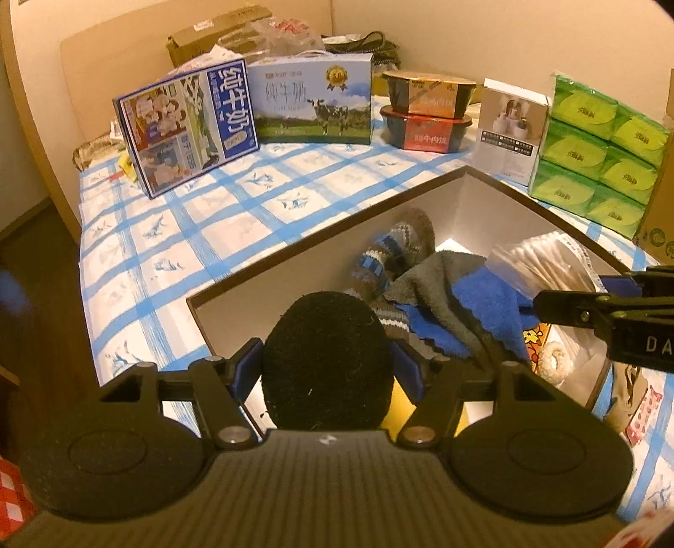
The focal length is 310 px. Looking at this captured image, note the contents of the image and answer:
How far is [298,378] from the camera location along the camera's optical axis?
12.6 cm

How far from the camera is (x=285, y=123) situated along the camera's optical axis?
66.5cm

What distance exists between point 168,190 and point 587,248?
0.70 meters

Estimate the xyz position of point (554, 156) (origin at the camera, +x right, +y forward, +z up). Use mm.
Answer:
(417, 439, 204)

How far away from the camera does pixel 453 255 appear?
0.32m

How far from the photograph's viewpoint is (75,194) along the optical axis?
1.05 meters

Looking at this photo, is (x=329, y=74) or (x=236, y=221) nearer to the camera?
(x=236, y=221)

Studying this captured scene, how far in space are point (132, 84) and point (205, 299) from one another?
4.076ft

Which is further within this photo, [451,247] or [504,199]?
[451,247]

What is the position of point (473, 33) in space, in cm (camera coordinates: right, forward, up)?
(56.4, 86.2, 90.3)

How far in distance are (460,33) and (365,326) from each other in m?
1.32

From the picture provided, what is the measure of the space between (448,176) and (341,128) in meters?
0.40

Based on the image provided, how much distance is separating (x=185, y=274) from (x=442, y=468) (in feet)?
1.35

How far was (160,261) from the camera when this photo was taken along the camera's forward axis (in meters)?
0.42

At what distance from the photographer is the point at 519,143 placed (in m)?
0.49

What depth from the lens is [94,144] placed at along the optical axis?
86.6 centimetres

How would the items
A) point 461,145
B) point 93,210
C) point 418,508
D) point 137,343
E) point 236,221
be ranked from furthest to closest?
point 461,145
point 93,210
point 236,221
point 137,343
point 418,508

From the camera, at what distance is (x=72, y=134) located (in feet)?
2.91

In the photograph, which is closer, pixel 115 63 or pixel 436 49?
pixel 115 63

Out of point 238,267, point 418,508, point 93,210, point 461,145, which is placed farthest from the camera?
point 461,145

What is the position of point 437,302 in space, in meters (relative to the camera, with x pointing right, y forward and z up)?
(0.106, 0.287, -0.033)

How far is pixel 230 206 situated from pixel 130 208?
0.23 metres

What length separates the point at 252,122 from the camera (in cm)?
63.9
